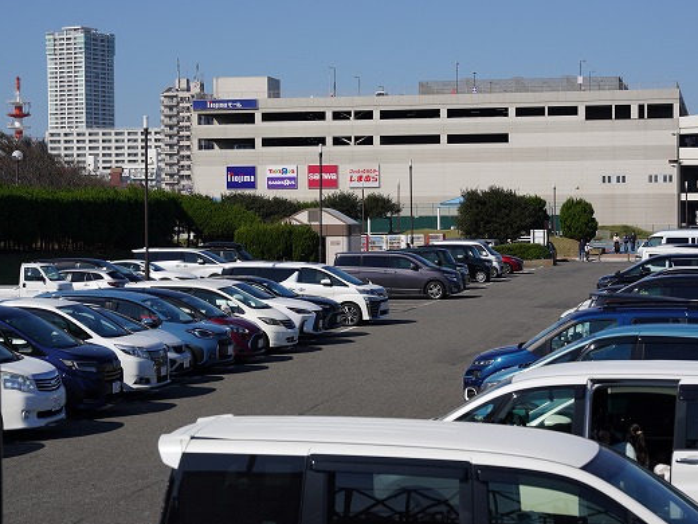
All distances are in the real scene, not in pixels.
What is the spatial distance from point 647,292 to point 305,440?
1559 cm

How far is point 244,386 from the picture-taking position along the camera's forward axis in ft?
62.0

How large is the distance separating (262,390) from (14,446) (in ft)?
16.4

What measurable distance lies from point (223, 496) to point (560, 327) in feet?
30.4

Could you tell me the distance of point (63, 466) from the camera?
42.1 feet

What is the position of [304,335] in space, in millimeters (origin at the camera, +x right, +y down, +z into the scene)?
(-1049, 1711, 26524)

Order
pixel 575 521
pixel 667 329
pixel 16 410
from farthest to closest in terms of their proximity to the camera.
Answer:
pixel 16 410 → pixel 667 329 → pixel 575 521

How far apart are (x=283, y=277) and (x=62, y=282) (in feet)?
19.4

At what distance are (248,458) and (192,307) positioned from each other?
670 inches

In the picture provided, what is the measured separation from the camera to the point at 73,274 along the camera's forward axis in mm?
31398

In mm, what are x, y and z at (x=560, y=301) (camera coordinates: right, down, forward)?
(6859, 1286, 36514)

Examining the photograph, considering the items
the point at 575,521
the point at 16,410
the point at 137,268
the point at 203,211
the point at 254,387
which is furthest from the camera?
the point at 203,211

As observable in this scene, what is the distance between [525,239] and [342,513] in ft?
236

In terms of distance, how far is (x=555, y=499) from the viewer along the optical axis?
5.90 metres

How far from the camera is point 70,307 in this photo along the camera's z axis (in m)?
18.9

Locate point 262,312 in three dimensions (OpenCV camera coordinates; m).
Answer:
(-1.82, 1.06, 23.91)

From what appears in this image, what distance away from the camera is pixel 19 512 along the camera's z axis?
10735 mm

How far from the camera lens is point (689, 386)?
27.6ft

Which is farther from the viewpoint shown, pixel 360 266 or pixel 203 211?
pixel 203 211

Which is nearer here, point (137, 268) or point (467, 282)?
point (137, 268)

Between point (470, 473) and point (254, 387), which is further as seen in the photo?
point (254, 387)

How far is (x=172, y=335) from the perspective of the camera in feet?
64.3

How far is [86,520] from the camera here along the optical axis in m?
10.4
